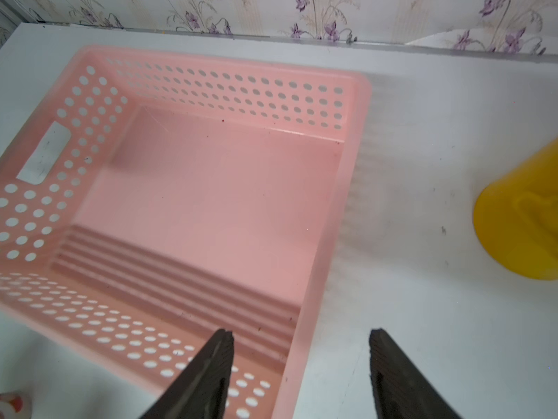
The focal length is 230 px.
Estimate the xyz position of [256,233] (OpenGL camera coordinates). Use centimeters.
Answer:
(-2.4, -2.4, -25.8)

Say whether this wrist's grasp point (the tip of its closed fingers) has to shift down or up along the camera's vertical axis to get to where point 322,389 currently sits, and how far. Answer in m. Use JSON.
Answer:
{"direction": "down", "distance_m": 0.093}

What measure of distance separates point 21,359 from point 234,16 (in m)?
0.505

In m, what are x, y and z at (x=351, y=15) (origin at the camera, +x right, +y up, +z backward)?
(0.100, 0.249, -0.316)

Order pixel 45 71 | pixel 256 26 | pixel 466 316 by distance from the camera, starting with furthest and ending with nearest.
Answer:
pixel 45 71 → pixel 256 26 → pixel 466 316

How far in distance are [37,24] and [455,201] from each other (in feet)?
2.594

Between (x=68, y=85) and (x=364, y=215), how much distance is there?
35.3cm

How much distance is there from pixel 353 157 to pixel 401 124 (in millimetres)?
131

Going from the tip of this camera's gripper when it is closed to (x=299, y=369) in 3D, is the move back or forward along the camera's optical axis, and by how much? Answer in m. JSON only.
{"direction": "forward", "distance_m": 0.044}

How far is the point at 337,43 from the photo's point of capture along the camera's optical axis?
1.100 feet

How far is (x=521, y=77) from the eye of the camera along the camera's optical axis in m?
0.246

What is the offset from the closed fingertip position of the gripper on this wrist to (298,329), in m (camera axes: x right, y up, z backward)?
(0.005, -0.019, -0.050)

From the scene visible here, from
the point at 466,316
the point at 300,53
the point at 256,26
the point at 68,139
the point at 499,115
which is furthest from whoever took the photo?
the point at 256,26

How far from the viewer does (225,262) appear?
0.836ft

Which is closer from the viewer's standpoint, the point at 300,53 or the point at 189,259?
the point at 189,259

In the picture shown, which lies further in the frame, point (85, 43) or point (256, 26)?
point (85, 43)

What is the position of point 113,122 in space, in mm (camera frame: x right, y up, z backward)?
(-217, 106, -324)

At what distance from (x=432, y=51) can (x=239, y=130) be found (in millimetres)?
277

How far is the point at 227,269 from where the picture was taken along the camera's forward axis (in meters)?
0.252

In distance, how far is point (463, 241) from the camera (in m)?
0.209

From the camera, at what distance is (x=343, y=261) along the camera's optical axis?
0.746ft

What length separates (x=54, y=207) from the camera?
0.288 m

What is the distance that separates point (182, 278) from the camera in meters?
0.260

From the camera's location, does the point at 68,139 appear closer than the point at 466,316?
No

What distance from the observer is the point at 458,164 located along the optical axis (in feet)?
0.759

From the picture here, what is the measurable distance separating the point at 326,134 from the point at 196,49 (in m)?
0.268

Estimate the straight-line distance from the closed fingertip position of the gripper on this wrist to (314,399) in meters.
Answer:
0.146
